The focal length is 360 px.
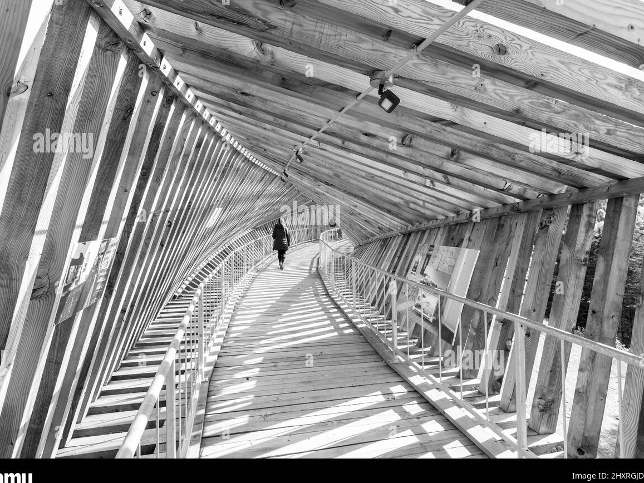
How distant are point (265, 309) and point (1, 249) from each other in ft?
22.0

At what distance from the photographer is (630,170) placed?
3.03m

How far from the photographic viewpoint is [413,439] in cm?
354

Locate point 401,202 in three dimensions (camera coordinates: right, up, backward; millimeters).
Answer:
(1480, 721, -6806)

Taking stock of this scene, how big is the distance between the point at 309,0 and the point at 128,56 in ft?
4.96

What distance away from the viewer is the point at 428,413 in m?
4.05

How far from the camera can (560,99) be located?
2.40 meters

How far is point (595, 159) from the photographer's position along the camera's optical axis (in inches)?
118

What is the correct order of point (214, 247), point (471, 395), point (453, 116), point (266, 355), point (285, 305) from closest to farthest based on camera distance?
point (453, 116), point (471, 395), point (266, 355), point (285, 305), point (214, 247)

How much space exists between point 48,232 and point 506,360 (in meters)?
4.92

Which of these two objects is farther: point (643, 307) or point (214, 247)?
point (214, 247)

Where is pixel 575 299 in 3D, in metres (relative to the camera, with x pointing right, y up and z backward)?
(2.53, -0.58, -3.69)

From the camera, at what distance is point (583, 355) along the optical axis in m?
3.35

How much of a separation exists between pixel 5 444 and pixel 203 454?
1.51m

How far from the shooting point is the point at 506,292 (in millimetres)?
4593

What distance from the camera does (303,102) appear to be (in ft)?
11.5

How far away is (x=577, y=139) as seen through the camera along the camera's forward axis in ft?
9.06

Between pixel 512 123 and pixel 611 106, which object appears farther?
pixel 512 123

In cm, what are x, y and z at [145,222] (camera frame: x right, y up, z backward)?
(-189, 20, -380)

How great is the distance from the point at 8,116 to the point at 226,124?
3886 millimetres

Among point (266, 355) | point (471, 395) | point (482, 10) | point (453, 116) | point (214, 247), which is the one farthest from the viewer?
point (214, 247)

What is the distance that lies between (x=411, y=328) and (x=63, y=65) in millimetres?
6555

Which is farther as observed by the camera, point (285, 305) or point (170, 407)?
point (285, 305)
